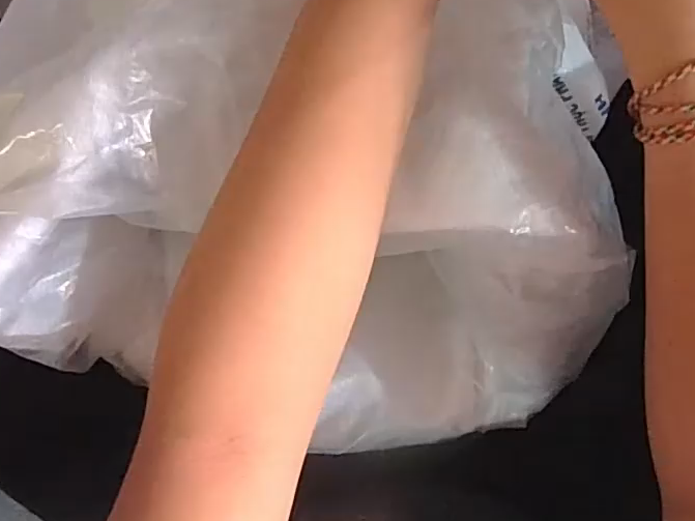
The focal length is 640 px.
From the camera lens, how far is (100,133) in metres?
0.234

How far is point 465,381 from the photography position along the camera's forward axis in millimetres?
386

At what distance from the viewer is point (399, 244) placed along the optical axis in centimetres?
28.2

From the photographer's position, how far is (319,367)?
264 millimetres

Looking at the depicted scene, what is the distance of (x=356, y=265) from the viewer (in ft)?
0.856

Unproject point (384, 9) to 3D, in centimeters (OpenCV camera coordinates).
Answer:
(1.3, -9.0, 21.6)

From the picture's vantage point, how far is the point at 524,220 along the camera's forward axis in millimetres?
266

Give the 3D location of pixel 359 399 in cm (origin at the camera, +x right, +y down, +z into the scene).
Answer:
(0.7, 8.4, 38.2)

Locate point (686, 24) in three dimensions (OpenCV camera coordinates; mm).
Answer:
(124, -92, 202)

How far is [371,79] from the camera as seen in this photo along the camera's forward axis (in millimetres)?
225

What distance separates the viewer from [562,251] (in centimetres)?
27.7

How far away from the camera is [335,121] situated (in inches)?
8.75
